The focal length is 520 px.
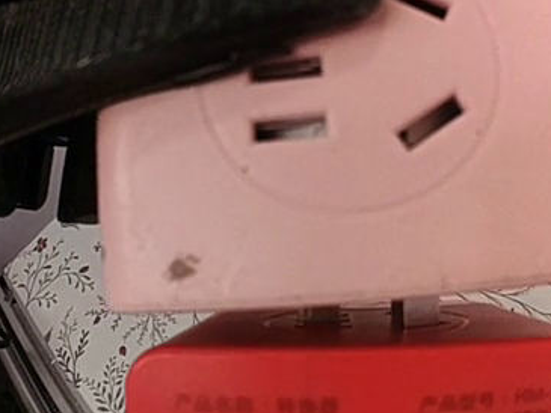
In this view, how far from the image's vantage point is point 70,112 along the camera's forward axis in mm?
50

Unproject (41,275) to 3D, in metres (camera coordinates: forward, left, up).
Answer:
(0.465, 0.228, -0.066)

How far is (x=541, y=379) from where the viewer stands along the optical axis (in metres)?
0.049

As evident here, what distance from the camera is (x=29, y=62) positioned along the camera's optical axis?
45 millimetres

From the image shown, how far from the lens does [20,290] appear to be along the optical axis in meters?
0.463

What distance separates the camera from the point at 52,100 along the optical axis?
0.047 meters

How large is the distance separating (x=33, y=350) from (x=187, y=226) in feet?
1.414

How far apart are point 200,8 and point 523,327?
5.4 cm

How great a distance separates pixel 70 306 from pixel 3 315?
87 millimetres

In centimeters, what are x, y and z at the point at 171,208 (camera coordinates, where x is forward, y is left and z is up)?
(5.1, 1.1, 0.0)

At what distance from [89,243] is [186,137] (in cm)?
45.1

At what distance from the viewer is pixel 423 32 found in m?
0.048

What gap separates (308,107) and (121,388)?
363 mm

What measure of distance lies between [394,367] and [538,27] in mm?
39

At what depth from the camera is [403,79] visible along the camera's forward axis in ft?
0.158

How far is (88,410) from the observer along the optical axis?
0.356 meters

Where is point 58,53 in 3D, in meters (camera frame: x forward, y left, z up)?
(0.045, 0.021, 0.015)

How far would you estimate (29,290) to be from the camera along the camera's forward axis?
458 millimetres
